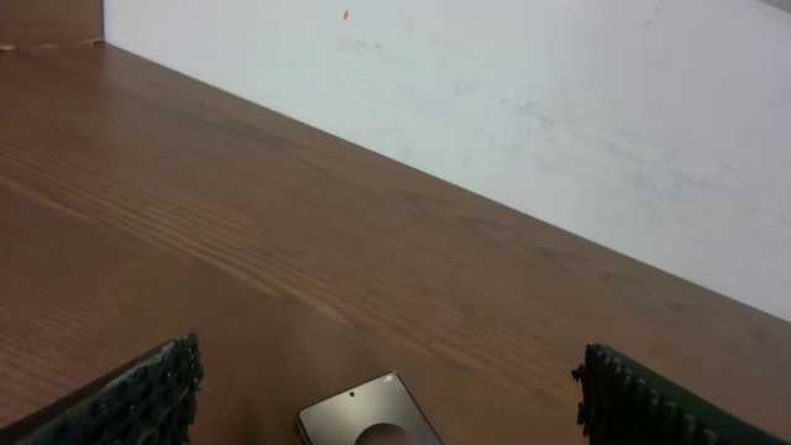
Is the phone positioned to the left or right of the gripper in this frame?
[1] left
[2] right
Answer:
1
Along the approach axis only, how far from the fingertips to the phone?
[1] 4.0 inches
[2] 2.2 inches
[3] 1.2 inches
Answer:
1
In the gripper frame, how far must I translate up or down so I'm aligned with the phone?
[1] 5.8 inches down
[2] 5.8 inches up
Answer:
1
